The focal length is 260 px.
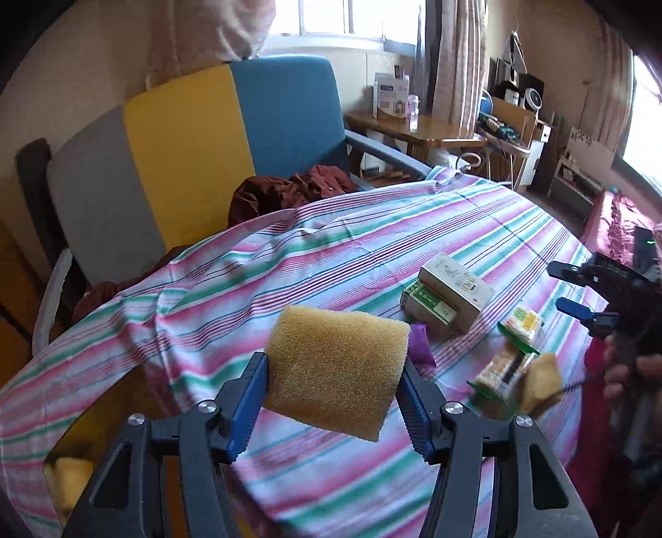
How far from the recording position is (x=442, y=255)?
324 mm

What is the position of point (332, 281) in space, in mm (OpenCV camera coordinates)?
(4, -12, 360)

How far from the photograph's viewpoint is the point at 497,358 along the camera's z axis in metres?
0.24

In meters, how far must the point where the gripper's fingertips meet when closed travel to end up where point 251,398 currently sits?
0.06

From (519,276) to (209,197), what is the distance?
2.893 feet

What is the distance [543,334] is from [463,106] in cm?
147.6

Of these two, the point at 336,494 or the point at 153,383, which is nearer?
the point at 336,494

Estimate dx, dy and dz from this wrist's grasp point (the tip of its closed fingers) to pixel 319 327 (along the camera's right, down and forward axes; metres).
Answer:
(-0.004, -0.017, -0.011)

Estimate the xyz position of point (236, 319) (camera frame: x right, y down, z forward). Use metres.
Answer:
(-0.121, 0.039, 0.315)

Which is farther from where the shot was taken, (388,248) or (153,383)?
(388,248)

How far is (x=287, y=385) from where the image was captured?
0.11 metres

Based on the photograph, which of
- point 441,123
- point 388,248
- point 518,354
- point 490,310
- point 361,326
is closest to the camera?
point 361,326

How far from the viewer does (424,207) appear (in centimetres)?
48.8

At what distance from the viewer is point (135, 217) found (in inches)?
25.08

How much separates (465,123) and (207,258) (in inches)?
63.82

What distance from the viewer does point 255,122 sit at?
0.68 meters

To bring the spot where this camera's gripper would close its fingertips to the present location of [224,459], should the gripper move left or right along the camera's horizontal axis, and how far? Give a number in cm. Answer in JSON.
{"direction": "left", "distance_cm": 3.0}

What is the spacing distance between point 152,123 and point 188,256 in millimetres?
535

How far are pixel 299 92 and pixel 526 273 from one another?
866mm

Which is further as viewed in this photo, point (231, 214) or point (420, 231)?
point (231, 214)

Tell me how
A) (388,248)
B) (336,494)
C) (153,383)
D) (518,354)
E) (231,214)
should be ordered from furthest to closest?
(231,214) → (388,248) → (518,354) → (153,383) → (336,494)

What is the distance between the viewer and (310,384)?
0.11 m

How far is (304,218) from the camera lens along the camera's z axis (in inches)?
16.66

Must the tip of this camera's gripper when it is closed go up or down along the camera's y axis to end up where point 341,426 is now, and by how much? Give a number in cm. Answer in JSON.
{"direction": "down", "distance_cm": 2.6}

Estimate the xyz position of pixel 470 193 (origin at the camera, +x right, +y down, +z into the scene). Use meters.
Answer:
(0.364, -0.249, 0.547)

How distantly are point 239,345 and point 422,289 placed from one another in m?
0.24

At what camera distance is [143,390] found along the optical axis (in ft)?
0.66
